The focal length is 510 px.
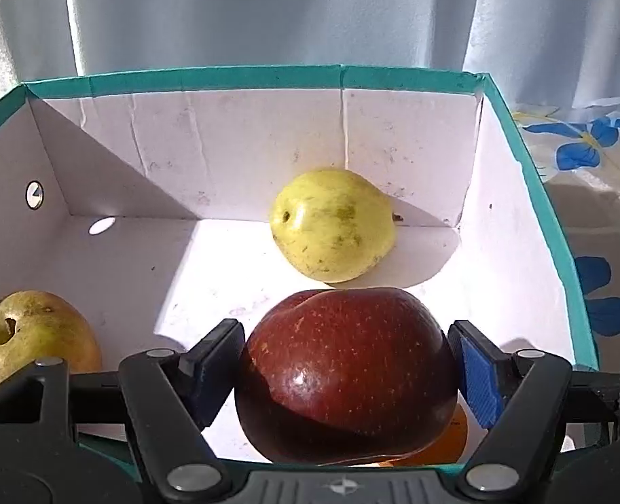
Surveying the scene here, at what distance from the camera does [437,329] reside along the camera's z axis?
122 mm

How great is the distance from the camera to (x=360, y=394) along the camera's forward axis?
0.106m

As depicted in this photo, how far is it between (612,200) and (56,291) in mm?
390

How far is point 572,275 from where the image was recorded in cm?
13.9

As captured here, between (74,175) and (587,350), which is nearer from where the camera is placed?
(587,350)

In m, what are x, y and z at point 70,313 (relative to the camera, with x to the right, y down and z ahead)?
(-0.112, 0.030, 0.219)

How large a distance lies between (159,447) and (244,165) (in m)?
0.248

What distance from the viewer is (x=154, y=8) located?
36.2 centimetres

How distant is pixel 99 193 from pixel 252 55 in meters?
0.179

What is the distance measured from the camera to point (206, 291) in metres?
0.289

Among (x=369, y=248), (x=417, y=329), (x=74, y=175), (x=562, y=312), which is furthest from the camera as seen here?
(x=74, y=175)

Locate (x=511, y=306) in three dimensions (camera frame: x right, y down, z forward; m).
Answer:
(0.085, 0.024, 0.204)

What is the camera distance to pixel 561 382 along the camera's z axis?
3.13 inches

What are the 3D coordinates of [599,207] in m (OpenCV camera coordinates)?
(0.207, -0.029, 0.320)

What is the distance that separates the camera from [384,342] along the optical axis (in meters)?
0.111

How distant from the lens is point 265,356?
115 millimetres

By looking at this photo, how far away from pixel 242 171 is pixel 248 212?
0.103 feet

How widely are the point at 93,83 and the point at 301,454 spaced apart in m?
0.251

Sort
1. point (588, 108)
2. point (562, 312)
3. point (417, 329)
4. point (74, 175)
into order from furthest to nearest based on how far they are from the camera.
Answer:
point (588, 108) > point (74, 175) > point (562, 312) > point (417, 329)

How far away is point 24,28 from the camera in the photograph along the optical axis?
1.185ft

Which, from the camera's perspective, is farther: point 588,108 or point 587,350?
point 588,108

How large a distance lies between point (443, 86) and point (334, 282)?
121 mm

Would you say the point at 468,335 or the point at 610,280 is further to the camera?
the point at 610,280
